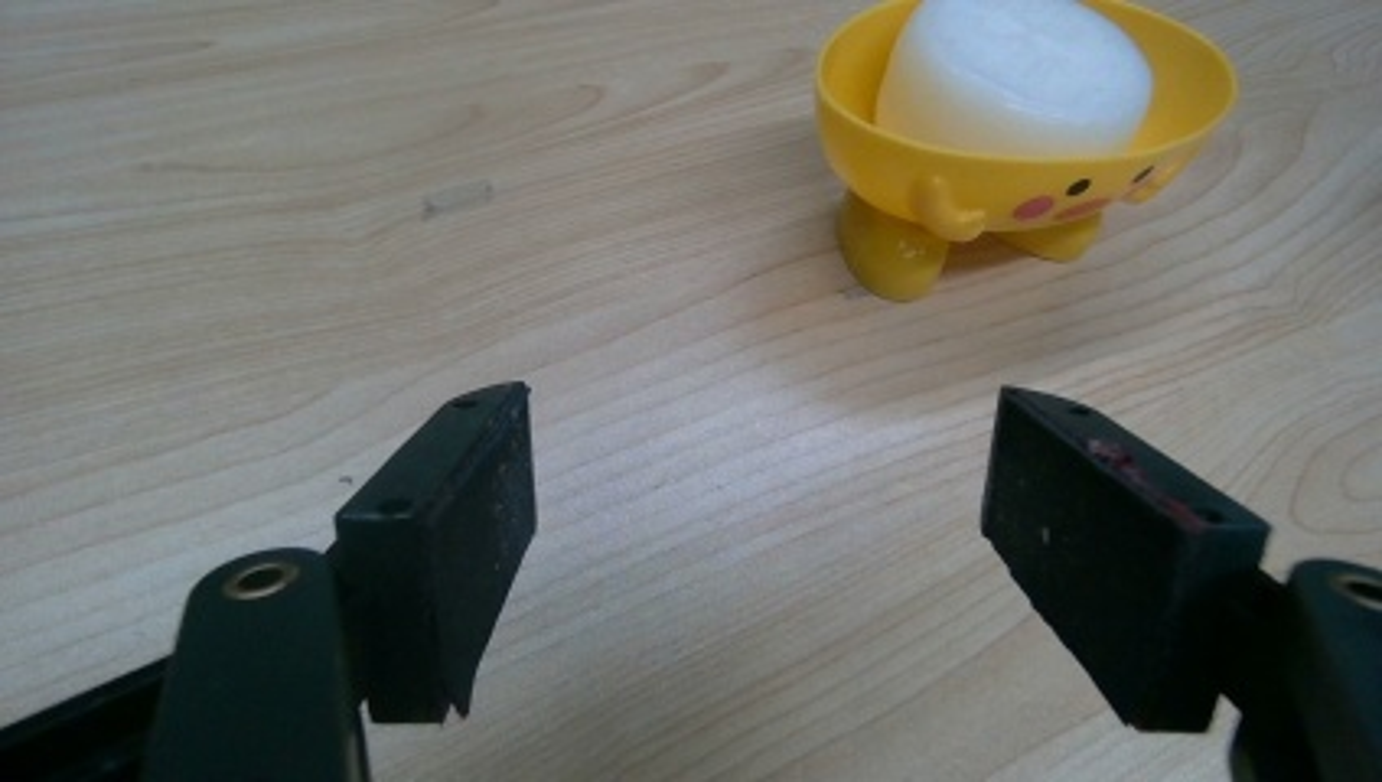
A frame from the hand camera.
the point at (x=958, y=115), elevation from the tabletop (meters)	0.055
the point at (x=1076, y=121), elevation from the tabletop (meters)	0.060
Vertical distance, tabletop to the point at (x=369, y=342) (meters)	0.000
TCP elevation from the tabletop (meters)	0.057
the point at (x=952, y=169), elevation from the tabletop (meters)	0.052
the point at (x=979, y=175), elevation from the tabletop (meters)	0.052
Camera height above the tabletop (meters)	0.155
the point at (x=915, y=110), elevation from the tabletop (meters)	0.050
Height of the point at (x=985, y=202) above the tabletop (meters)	0.043
